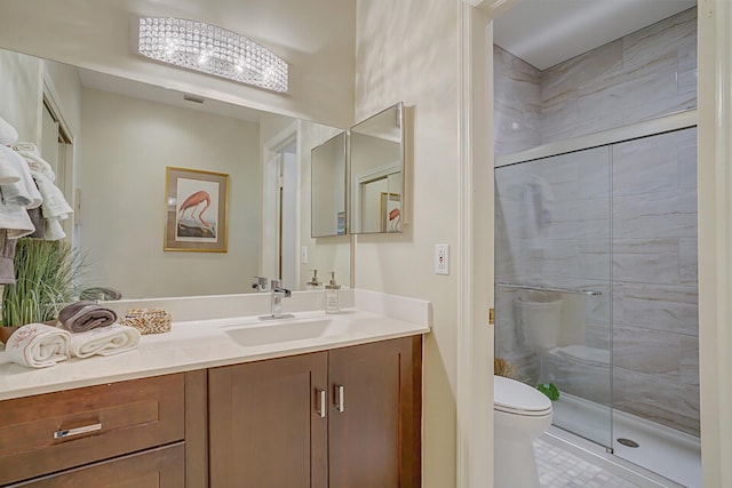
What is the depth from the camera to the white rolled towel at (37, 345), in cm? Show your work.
Edge pixels: (5, 345), (70, 345)
Actual size parallel to the image plane ≈ 16.2 cm
Size in the image = 70 − 5 = 65 px
Focal length ≈ 370 px
Depth = focal length × actual size / size in the image = 370 × 16.2 / 65 = 92.2 cm
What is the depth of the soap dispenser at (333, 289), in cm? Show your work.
Edge pixels: (332, 271), (332, 313)
Actual size parallel to the image plane ≈ 20.1 cm
Size in the image = 313 − 271 = 42 px
Depth = focal length × actual size / size in the image = 370 × 20.1 / 42 = 177.1 cm
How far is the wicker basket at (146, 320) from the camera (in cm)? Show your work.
Edge pixels: (122, 321), (172, 321)
Actual size parallel to the image plane ≈ 17.8 cm
Size in the image = 172 − 122 = 50 px
Depth = focal length × actual size / size in the image = 370 × 17.8 / 50 = 131.7 cm
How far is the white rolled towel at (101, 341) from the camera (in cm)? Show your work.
Edge pixels: (70, 350), (140, 332)
Actual size parallel to the image plane ≈ 19.6 cm
Size in the image = √((140 − 70)² + (350 − 332)²) = 72 px
Depth = focal length × actual size / size in the image = 370 × 19.6 / 72 = 100.7 cm
